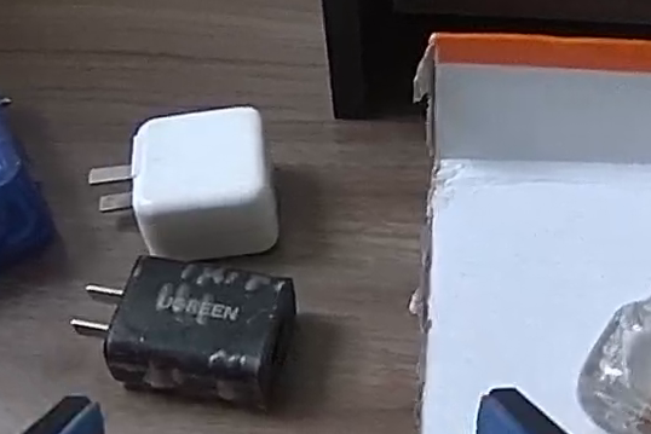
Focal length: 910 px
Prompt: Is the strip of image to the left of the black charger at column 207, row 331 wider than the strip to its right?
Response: no

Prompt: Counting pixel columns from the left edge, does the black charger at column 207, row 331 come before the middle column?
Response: yes

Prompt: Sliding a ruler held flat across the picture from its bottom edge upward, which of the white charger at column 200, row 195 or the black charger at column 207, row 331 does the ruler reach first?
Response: the black charger

